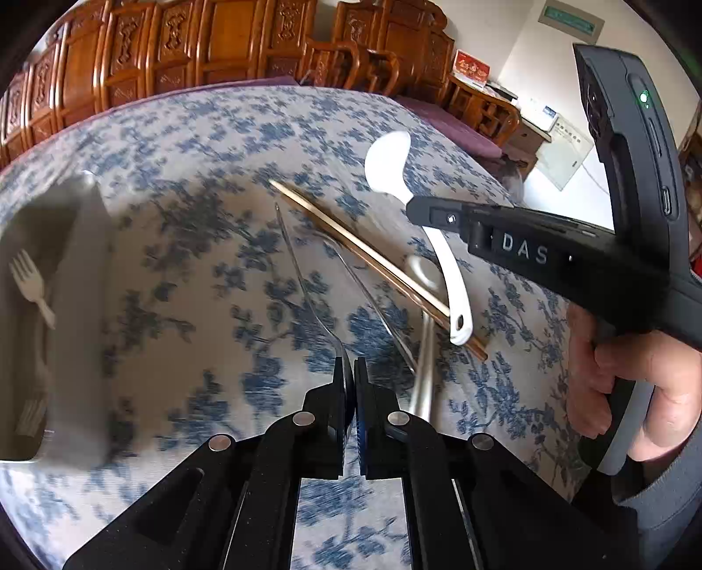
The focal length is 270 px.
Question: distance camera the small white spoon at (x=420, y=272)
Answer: 203 mm

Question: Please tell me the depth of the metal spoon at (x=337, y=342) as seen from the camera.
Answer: 157 mm

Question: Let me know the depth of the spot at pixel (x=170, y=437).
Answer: 100 mm

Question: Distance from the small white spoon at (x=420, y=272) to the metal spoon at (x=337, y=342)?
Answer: 88 mm

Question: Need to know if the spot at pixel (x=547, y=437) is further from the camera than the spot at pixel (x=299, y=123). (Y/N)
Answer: N

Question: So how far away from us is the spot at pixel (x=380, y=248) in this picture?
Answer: 218 mm

